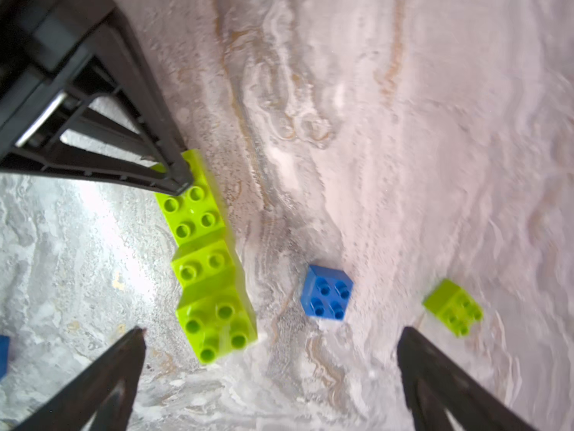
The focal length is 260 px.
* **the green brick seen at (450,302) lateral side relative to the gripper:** Right
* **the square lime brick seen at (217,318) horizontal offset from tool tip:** 2.5 cm left
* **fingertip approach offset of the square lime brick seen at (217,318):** 2.4 cm
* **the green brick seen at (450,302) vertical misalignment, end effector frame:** 8.3 cm down
